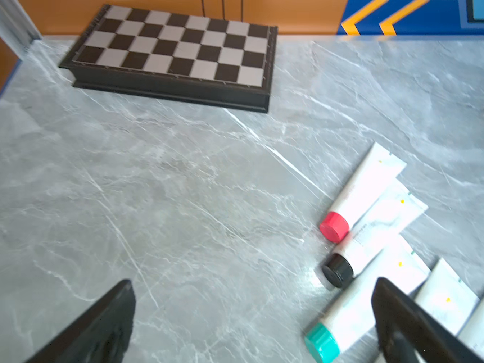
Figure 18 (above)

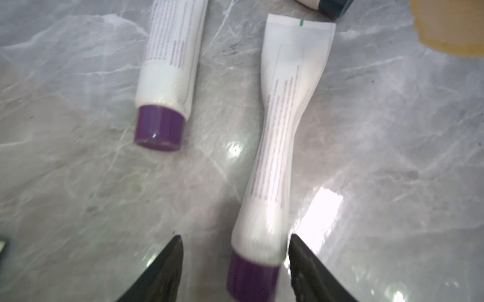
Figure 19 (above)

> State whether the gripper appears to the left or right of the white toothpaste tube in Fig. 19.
right
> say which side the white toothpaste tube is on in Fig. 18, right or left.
right
